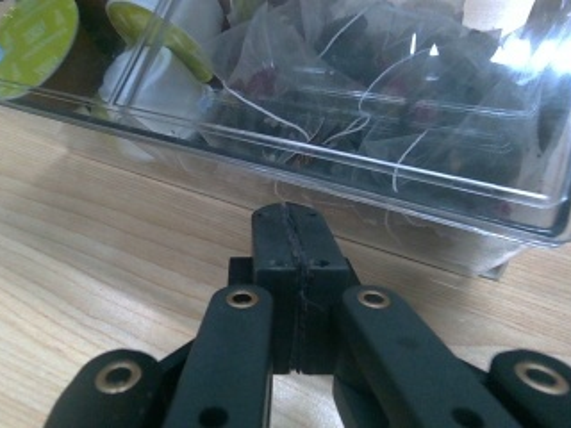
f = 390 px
Q: What's the depth of the surface at (404, 264) in this frame, in cm? Just the number.
A: 17.4
Q: Find the distance between the surface at (115, 341) and the camera. In cm, please. Just the number.
A: 15.9
Q: Which is nearer in depth, the surface at (182, 332) or the surface at (427, 123)?
A: surface at (427, 123)
